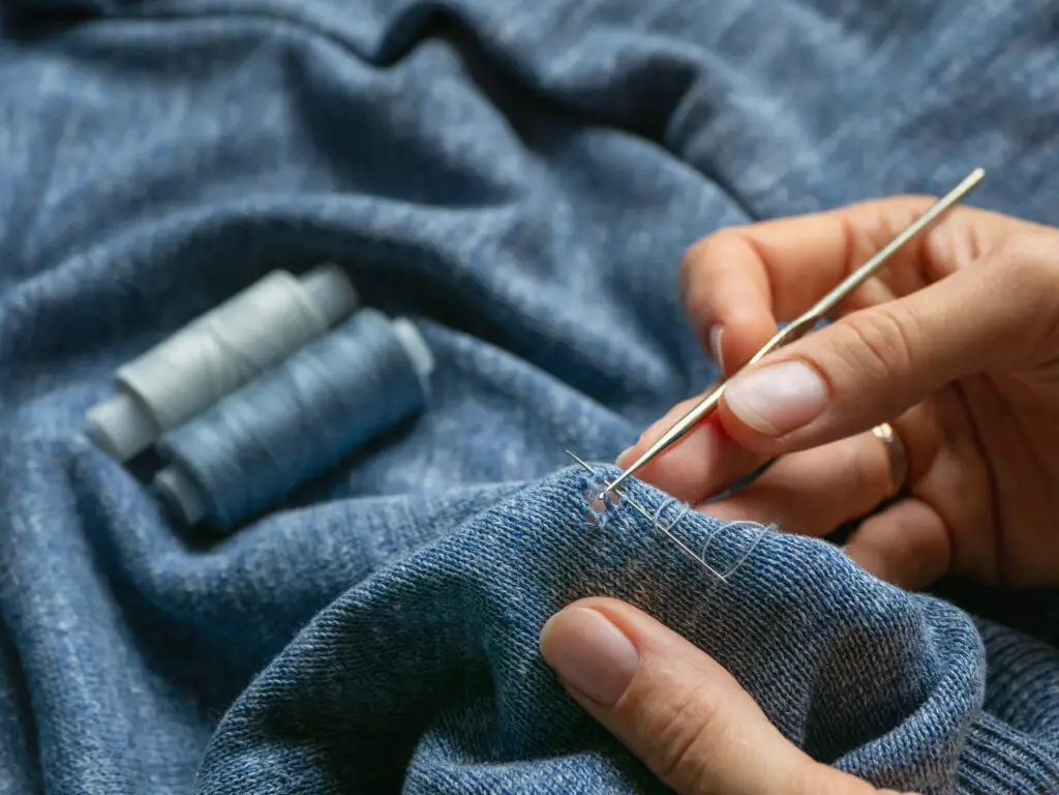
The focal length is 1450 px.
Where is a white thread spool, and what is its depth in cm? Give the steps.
Pixel: (218, 356)
Endpoints: (91, 437), (345, 275)
Apparent span = √((345 − 91)² + (437 − 275)²) = 301 px
Real span ≈ 6.9 cm
Depth = focal length × real span / apparent span = 1450 × 6.9 / 301 = 33.2 cm
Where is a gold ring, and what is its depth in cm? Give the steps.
Pixel: (893, 454)
Endpoints: (884, 422), (902, 488)
Apparent span = √((902 − 884)² + (488 − 422)²) = 68 px
Real span ≈ 1.4 cm
Depth = focal length × real span / apparent span = 1450 × 1.4 / 68 = 29.9 cm
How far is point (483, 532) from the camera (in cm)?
25.0
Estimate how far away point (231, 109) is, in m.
0.36
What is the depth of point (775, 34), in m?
0.36
